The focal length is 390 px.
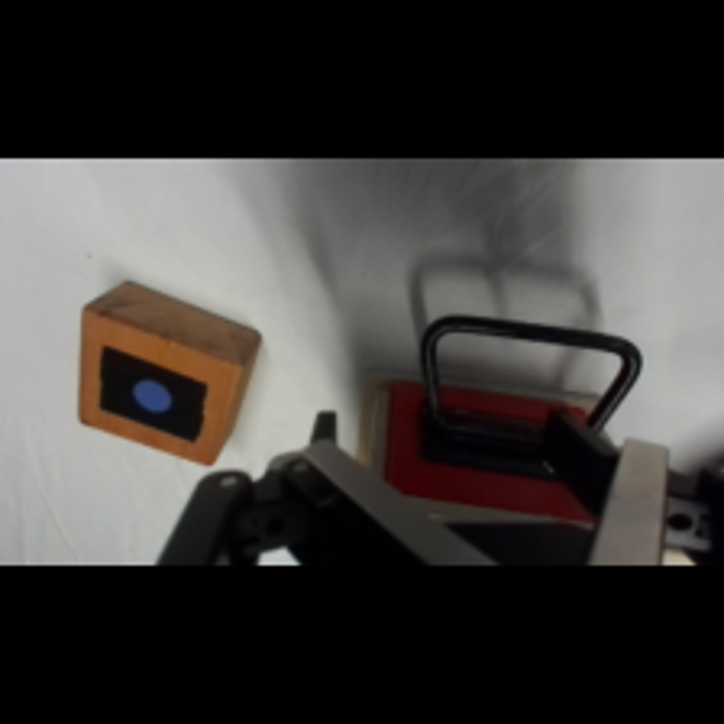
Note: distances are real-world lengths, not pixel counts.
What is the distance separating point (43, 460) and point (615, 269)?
43.8 centimetres

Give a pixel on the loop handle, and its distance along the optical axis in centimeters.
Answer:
(525,376), 24.5 centimeters

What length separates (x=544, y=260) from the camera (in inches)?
8.29

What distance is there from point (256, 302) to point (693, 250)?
9.37 inches

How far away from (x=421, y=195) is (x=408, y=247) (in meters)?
0.027

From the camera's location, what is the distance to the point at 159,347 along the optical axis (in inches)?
8.44

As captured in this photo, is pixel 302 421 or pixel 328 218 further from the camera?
pixel 302 421

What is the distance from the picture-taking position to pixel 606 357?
235mm

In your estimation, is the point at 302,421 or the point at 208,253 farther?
the point at 302,421

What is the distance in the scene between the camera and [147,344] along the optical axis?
21.4cm

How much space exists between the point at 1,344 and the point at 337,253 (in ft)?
0.804

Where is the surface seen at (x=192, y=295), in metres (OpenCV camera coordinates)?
(-0.104, -0.043, 0.238)

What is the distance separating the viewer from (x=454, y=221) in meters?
0.204

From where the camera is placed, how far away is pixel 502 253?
211mm

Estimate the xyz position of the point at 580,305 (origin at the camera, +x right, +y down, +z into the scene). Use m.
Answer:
(0.123, -0.035, 0.222)

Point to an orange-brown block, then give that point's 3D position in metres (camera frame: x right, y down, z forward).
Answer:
(166, 370), at (-0.112, 0.002, 0.222)

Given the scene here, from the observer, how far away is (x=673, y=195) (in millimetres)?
189

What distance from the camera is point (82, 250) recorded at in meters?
0.229

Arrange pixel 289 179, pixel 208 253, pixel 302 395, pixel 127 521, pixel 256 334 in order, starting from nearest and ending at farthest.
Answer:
pixel 289 179
pixel 208 253
pixel 256 334
pixel 302 395
pixel 127 521
